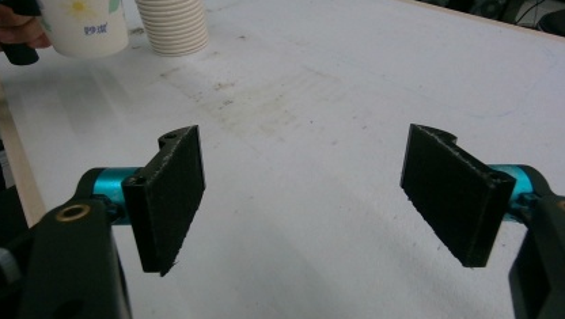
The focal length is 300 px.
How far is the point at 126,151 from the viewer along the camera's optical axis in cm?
24.0

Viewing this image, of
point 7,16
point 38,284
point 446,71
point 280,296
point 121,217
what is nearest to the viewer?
point 38,284

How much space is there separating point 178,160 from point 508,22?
1899 millimetres

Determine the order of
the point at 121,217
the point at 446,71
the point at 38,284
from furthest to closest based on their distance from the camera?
1. the point at 446,71
2. the point at 121,217
3. the point at 38,284

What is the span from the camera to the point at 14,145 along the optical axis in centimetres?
25.1

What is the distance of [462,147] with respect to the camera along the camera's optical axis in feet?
0.744

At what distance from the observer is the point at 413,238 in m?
0.176

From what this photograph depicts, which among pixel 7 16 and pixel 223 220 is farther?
pixel 7 16

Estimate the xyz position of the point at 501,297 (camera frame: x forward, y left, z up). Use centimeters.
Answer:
(15.1, -11.2, -7.1)

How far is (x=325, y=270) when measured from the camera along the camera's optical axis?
6.48 inches

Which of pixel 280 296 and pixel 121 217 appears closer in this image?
pixel 121 217

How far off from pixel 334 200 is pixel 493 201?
126 mm

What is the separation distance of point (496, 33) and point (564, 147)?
20.4 centimetres

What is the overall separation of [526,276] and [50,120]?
0.349m

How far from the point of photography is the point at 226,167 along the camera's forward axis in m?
0.222

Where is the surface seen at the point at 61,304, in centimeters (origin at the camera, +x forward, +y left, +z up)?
(4.5, 3.4, -2.2)

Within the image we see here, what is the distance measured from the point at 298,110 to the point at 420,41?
0.652ft

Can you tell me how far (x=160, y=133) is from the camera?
0.253 m

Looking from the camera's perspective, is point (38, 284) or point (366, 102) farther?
point (366, 102)

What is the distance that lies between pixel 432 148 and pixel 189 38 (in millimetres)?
328

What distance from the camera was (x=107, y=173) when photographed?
8.3 centimetres

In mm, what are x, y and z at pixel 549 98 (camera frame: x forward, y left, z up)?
(264, -238, 55)

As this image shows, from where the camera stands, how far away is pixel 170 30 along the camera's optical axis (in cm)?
33.5
